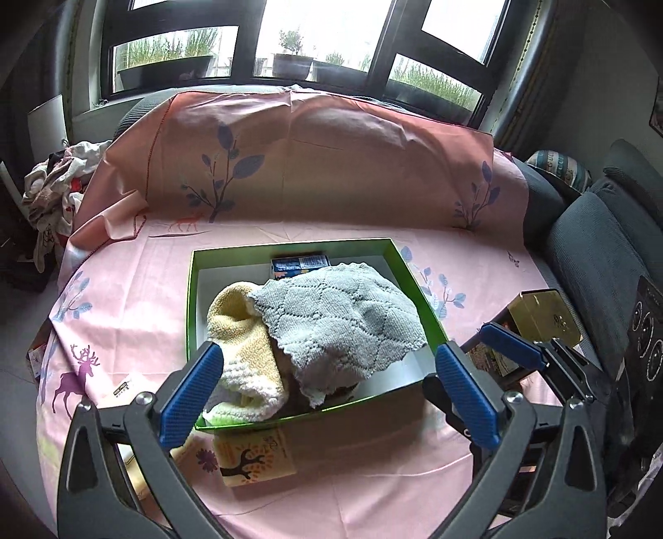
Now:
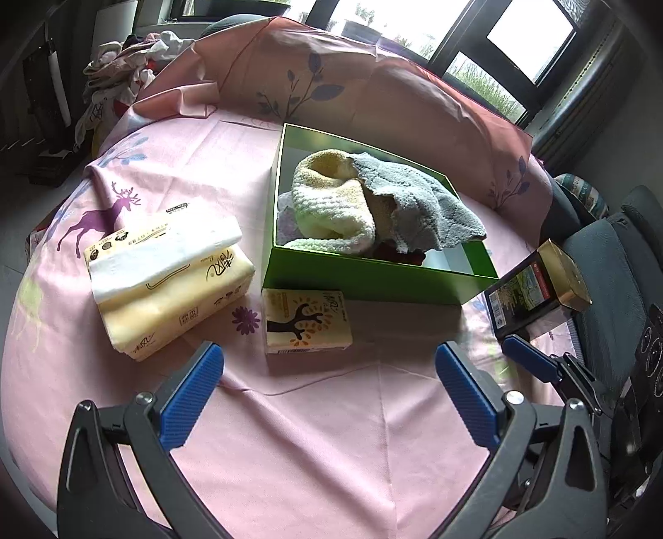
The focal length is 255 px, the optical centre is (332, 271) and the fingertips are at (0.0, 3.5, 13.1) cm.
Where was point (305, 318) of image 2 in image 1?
[249, 462]
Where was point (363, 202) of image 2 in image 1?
[268, 360]
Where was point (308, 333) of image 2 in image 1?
[255, 473]
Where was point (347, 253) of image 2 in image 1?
[260, 421]
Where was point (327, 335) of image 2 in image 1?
[272, 471]
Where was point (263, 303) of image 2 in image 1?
[214, 451]
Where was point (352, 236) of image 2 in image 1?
[259, 406]
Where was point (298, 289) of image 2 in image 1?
[239, 435]
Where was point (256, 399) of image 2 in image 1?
[229, 520]
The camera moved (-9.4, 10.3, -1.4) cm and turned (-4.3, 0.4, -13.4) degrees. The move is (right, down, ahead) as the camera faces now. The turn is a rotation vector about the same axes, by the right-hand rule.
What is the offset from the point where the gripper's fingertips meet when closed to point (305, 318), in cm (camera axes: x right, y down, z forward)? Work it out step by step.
Same point in image 1: (249, 462)
Lens distortion: too large to triangulate
Depth by eye ≈ 20.4 cm
Right of the camera = (x − centre x) × depth / focal length = (305 − 332) × 20.4 / 255 = -2.2 cm
Down from the camera = (y − centre y) × depth / focal length = (318 − 271) × 20.4 / 255 = 3.8 cm
From the fingertips = (right, down, depth) − fingertips = (-2.2, 3.8, 20.4) − (0.0, 3.5, 13.1) = (-2.2, 0.3, 7.3) cm
Between the fingers? no
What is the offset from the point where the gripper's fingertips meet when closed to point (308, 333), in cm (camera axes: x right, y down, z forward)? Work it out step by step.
Same point in image 1: (255, 473)
Lens distortion: too large to triangulate
Depth by eye ≈ 19.9 cm
Right of the camera ≈ -1.9 cm
Down from the camera ≈ 5.0 cm
From the fingertips = (right, down, depth) − fingertips = (-1.9, 5.0, 19.9) − (0.0, 3.5, 13.1) = (-1.9, 1.5, 6.8) cm
Between the fingers? no
